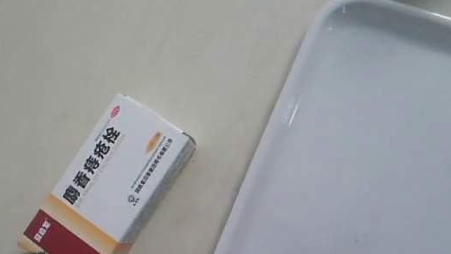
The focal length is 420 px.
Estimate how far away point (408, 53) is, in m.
0.283
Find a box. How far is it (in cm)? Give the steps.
Position in the image: (108, 192)
Endpoints: (66, 169), (146, 222)
Size in pixels = √((146 - 66)² + (222 - 169)²) = 96 px
Real size ≈ 6.4 cm
Depth = focal length × real size / size in pixels = 420 × 6.4 / 96 = 28.0 cm
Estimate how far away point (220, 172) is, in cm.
29.6
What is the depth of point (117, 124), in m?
0.283
